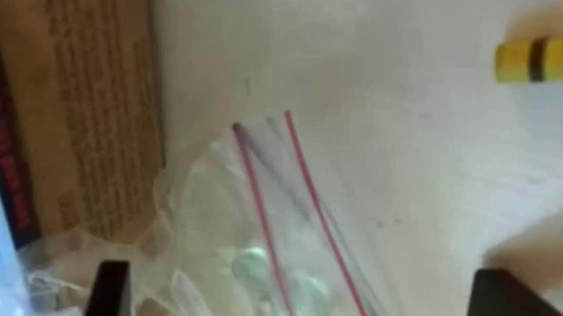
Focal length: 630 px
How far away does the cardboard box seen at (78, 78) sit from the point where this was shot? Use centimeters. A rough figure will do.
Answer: That's 15 cm.
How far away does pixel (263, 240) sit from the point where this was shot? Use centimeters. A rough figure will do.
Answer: That's 20 cm.
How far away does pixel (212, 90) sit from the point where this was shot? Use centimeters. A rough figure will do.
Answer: That's 18 cm.
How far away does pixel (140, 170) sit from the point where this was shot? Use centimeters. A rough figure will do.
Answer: That's 18 cm.
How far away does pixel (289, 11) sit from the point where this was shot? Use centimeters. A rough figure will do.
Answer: That's 15 cm.
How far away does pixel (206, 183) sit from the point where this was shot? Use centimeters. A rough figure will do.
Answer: That's 20 cm.
